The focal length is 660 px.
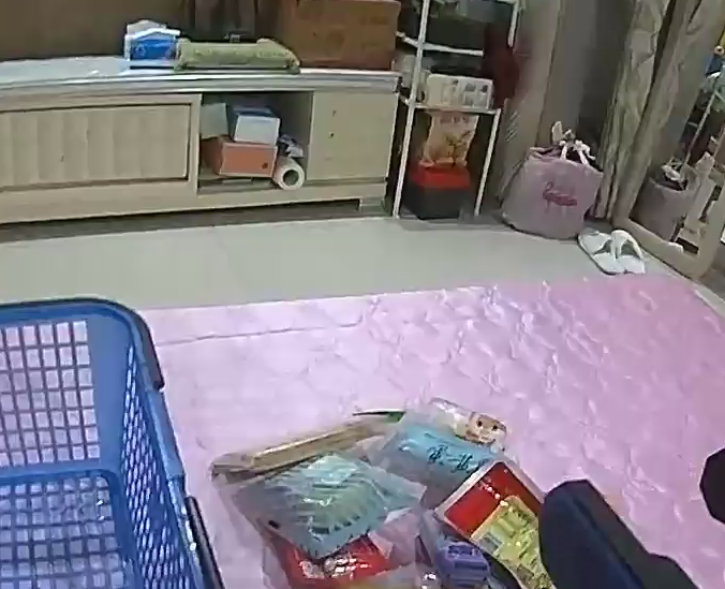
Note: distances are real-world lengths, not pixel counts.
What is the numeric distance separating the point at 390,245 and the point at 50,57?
3.655 ft

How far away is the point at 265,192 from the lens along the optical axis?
1.774 meters

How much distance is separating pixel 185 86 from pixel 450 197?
84.6cm

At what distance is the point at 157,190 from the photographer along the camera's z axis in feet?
5.378

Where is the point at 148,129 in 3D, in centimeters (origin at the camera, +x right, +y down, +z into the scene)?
(-52.9, -41.8, 155.2)

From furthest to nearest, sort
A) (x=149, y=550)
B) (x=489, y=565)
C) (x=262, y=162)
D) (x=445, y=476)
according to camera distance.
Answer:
1. (x=262, y=162)
2. (x=445, y=476)
3. (x=489, y=565)
4. (x=149, y=550)

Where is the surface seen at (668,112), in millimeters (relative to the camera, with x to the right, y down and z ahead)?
(1073, -610, 2033)

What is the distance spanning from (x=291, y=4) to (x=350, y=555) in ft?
5.227

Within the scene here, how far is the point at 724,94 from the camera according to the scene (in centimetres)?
239.8

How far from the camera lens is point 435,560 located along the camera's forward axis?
37.1 centimetres

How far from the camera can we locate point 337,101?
5.690 ft

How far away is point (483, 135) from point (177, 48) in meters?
0.927

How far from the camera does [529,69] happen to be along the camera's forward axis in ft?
6.111

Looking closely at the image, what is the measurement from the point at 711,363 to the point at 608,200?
1551mm

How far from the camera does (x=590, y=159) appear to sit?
6.379ft

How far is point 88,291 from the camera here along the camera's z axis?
1.364 metres

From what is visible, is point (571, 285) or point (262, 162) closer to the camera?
point (571, 285)

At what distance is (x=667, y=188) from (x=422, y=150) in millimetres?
994

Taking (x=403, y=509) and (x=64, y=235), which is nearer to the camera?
(x=403, y=509)

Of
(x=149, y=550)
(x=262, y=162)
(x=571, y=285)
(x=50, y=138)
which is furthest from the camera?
(x=262, y=162)

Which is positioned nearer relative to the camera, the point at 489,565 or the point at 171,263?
the point at 489,565

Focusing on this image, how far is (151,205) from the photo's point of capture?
165.6 cm

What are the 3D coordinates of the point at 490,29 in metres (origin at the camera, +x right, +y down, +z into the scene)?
(0.391, -0.758, 1.778)
